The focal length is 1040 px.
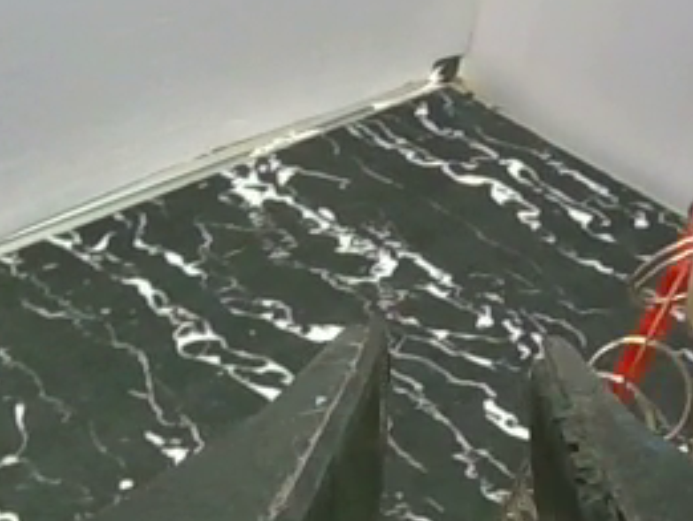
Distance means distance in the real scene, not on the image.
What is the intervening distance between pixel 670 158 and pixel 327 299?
35.4 cm

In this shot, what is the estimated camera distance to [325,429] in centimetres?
10.7

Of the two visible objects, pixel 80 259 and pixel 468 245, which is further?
pixel 468 245

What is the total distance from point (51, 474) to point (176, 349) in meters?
0.108

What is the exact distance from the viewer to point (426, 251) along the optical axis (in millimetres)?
713

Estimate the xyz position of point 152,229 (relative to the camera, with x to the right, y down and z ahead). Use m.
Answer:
(-0.124, -0.020, 0.698)

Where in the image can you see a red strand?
(657,317)

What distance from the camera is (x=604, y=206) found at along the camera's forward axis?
786 mm

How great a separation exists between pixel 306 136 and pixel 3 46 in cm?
25.2

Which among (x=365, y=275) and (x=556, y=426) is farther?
(x=365, y=275)

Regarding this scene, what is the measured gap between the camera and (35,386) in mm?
574

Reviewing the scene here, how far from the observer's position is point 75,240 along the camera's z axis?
2.223ft

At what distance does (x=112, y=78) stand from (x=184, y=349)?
20.1 centimetres

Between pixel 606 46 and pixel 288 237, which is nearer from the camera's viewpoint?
pixel 288 237

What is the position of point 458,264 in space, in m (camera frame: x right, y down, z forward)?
(0.077, 0.002, 0.705)

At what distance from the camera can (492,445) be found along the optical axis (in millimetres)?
572

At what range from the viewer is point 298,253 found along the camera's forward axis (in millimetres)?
693

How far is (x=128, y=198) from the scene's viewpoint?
723 millimetres
